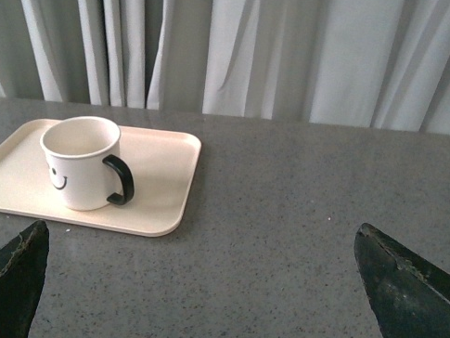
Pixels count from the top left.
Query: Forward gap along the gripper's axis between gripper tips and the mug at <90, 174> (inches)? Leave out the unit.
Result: 10.7
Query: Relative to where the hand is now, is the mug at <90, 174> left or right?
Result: left
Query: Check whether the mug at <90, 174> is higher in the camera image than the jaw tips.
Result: yes
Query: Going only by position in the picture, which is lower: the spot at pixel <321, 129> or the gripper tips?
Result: the gripper tips
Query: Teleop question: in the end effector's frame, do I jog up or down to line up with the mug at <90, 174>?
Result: down
